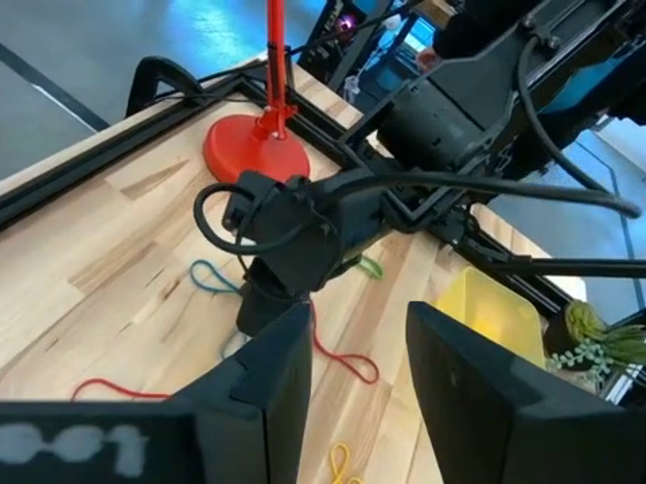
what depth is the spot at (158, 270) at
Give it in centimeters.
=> Close to 44.2 cm.
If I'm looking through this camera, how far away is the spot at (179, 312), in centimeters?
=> About 42.5 cm.
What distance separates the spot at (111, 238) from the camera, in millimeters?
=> 437 mm from the camera.
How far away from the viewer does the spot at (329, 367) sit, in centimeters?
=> It's about 46.7 cm away.
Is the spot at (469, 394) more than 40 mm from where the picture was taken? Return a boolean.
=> true
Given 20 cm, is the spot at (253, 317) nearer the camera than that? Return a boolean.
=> false
